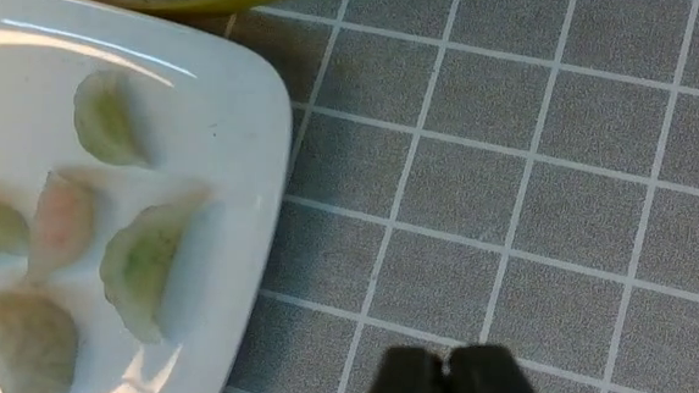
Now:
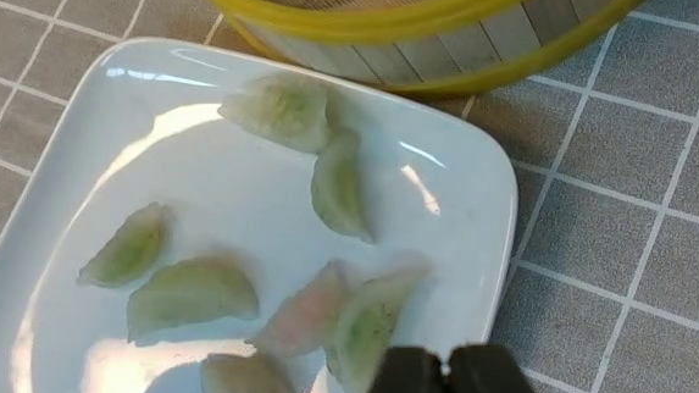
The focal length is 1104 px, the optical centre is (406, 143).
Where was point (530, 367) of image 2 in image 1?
[303, 298]
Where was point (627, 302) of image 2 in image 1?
[390, 223]
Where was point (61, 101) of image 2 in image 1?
out of view
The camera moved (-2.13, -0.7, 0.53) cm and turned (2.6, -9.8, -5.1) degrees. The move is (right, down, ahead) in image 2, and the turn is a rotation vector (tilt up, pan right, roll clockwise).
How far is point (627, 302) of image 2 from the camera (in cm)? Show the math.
In image 1: (390, 223)
Lens distortion: small
Corrected for the turn = (390, 223) rotated by (-2.6, 9.8, 5.1) degrees = (571, 282)
Shift in x = 571 − 627 = -56 px
Pixels from centre = 571 − 406 = 165 px
Depth = (focal length × move right − pixels from centre × move ahead) / shift = (1104 × (-2.13) − 165 × 0.53) / (-56) = (-2351.52 − 87.45) / (-56) = -2438.97 / (-56) = 43.6 cm
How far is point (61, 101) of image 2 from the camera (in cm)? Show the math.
In image 1: out of view, so can't triangulate
Depth ≈ 56.3 cm
